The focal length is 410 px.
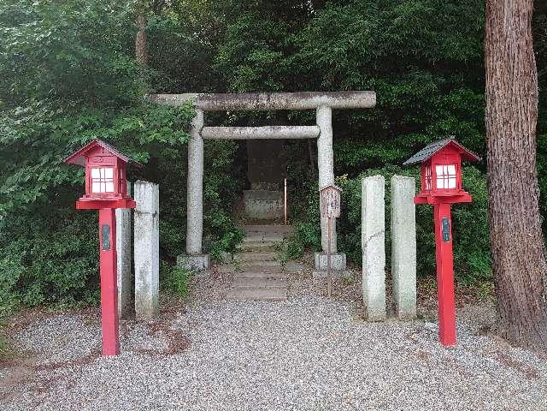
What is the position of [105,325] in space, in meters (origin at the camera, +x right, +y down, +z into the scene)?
(-1.72, 1.23, 4.23)

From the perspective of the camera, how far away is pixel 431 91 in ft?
27.2

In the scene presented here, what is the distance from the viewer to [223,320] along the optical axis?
5.37 metres

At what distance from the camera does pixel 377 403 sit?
321cm

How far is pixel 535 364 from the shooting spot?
3867 millimetres

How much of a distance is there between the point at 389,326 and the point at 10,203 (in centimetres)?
490

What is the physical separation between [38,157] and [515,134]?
19.8ft

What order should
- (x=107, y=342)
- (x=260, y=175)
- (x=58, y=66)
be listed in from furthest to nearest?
(x=260, y=175) → (x=58, y=66) → (x=107, y=342)

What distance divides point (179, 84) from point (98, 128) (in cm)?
702

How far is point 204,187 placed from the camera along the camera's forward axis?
27.6 feet

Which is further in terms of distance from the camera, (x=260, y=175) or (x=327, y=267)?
(x=260, y=175)

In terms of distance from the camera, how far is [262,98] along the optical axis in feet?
24.0

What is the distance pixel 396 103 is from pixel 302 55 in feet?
7.15

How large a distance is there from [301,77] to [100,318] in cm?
655

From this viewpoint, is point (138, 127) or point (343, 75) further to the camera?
point (343, 75)

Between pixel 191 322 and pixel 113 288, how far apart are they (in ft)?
4.42

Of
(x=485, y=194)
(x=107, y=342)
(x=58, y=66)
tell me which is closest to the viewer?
(x=107, y=342)

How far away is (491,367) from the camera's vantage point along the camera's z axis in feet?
12.4

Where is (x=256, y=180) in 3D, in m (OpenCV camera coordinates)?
(-0.53, -0.80, 13.07)

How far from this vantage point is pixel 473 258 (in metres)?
6.77

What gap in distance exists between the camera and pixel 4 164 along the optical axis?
5.81 meters

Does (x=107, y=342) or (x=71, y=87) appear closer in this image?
(x=107, y=342)

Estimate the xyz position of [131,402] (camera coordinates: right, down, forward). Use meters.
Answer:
(-1.13, 1.55, 3.26)
